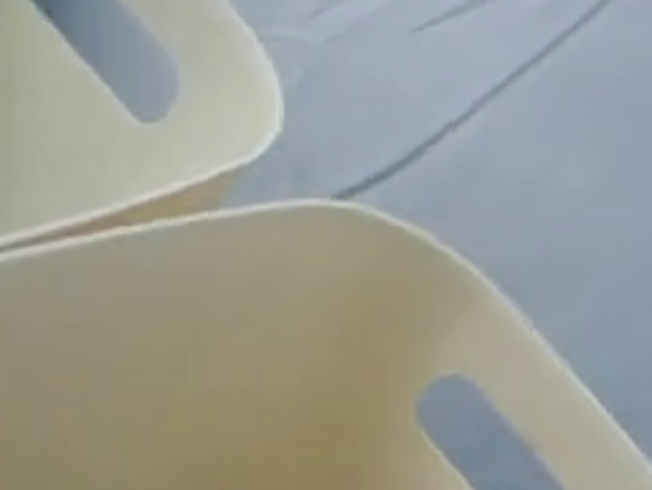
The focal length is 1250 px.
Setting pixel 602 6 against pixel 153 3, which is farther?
pixel 602 6

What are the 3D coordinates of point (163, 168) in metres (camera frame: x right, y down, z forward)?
(-0.050, -0.023, 0.406)

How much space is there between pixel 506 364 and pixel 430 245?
4.1 cm

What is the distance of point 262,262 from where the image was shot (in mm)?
336

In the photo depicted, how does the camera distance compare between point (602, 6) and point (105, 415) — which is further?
point (602, 6)

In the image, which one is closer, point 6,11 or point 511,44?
point 6,11

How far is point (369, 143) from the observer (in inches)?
22.34

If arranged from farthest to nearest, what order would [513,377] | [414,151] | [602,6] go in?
[414,151], [602,6], [513,377]

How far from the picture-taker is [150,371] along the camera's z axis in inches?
13.22

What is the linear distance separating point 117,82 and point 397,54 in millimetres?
153

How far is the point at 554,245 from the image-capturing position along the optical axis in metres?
0.516

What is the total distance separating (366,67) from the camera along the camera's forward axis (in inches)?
22.08

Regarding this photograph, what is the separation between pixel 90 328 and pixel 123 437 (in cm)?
6.1

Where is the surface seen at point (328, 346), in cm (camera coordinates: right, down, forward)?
(0.1, 3.0, 37.5)

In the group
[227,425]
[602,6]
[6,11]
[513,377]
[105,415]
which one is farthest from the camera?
[602,6]

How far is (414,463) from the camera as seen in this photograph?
0.381 m

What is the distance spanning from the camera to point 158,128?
0.408 metres

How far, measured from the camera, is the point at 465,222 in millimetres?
542

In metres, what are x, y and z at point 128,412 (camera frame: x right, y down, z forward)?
(-0.053, 0.045, 0.343)

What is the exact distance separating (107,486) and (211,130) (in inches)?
4.27

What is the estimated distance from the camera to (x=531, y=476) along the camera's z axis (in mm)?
381

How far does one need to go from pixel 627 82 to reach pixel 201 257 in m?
0.231

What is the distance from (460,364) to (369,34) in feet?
0.752
